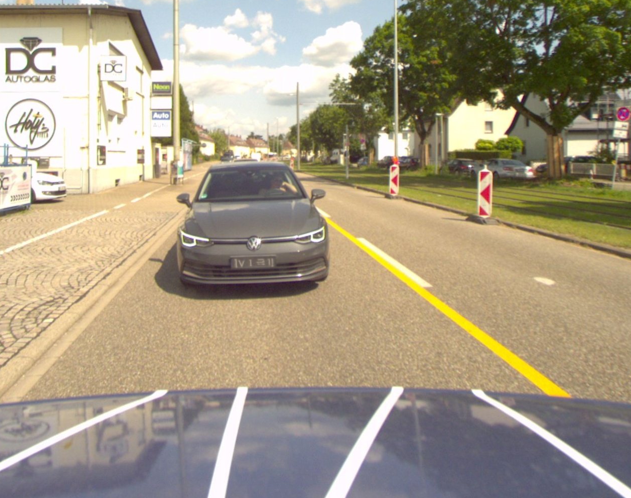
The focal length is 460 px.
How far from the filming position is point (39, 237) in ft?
27.8

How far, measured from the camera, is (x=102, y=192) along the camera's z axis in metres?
17.3

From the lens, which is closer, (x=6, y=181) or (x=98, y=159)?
(x=6, y=181)

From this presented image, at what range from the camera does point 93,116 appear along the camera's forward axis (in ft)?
52.6

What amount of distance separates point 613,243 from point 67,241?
10.0 metres

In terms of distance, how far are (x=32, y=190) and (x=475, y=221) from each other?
12456 millimetres

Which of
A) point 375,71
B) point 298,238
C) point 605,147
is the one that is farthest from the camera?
point 605,147

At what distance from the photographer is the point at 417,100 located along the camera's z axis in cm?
3816

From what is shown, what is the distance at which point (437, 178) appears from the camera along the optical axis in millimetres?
32678

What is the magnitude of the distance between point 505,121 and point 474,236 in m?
58.8

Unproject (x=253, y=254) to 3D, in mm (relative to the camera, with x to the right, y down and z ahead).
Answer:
(-674, 43, 4725)

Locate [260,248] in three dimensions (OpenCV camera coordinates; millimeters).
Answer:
(-611, -15, 4823)

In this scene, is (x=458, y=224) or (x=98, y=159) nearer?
(x=458, y=224)

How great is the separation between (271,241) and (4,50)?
55.4ft

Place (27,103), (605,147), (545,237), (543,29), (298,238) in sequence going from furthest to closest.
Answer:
(605,147) → (543,29) → (27,103) → (545,237) → (298,238)

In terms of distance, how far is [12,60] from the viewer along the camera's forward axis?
15.0m

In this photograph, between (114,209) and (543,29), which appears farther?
(543,29)

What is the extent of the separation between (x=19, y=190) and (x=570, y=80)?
21609mm

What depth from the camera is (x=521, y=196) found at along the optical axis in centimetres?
1929

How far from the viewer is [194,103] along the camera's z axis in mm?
71821

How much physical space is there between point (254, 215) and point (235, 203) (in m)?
1.63

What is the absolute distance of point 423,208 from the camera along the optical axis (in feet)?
49.6

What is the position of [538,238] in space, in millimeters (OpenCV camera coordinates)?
(4128, -300, 9708)
